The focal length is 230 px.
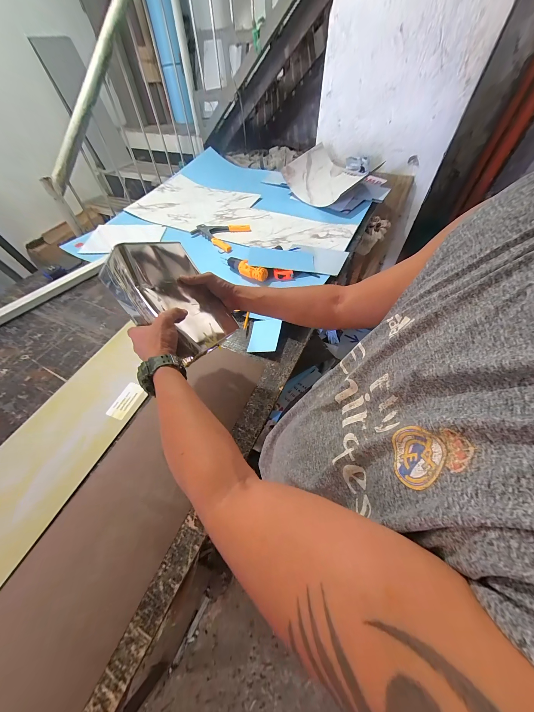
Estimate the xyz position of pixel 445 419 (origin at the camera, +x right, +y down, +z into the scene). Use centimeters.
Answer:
(11.0, 3.9, 14.2)

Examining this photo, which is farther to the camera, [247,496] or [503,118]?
[503,118]

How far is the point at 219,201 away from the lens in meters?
1.396

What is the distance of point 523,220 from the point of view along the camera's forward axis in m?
0.183

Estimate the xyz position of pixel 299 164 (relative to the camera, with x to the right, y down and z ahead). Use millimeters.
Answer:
(180, -1061, 1270)

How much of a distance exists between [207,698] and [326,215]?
2.144 m

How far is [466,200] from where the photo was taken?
1.897m

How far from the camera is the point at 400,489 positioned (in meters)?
0.161

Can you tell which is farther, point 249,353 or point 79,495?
point 249,353

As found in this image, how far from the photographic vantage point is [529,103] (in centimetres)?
152.8

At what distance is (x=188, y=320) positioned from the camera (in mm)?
450

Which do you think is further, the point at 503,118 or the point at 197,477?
the point at 503,118

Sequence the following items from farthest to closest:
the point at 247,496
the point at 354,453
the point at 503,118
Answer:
1. the point at 503,118
2. the point at 354,453
3. the point at 247,496

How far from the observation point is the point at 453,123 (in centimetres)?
114.0

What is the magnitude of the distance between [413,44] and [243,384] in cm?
163.0

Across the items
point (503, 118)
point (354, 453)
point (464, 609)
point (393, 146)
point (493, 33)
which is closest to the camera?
point (464, 609)

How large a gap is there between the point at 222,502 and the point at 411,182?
184.4 centimetres

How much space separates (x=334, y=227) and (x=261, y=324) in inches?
27.96

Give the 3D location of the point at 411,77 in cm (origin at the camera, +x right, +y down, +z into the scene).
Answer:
(66.9, -128.6, 106.2)

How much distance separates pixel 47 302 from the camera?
91.8 centimetres

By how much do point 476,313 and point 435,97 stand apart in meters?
1.634

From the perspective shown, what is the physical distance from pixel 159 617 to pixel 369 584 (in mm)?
501

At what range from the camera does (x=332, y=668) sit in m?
0.110
